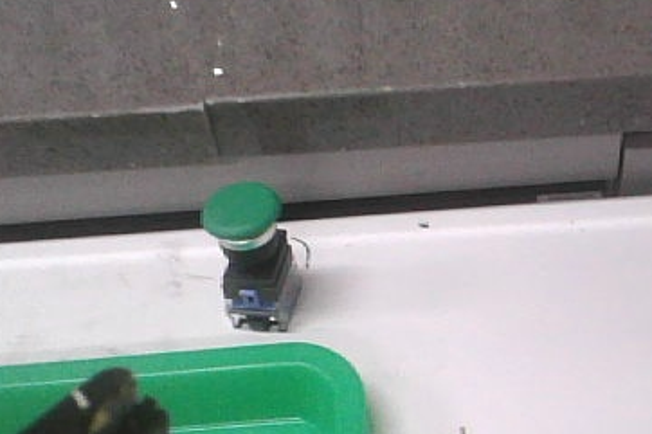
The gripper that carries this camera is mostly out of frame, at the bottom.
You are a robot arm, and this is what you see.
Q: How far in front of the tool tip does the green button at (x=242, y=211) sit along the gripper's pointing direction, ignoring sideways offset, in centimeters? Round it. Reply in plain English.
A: Roughly 29 centimeters ahead of the tips.
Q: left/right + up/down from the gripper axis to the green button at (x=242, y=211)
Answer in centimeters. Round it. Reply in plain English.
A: It's 9 centimeters left and 9 centimeters down in the gripper's frame.
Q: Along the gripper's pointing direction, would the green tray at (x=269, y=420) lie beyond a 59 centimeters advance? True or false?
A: False.
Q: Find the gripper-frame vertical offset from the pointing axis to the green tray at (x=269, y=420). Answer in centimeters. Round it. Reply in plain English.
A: The gripper's vertical error to the green tray at (x=269, y=420), expressed in its own frame, is 18 centimeters down.
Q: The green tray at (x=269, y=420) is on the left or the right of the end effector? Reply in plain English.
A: Left, I think.
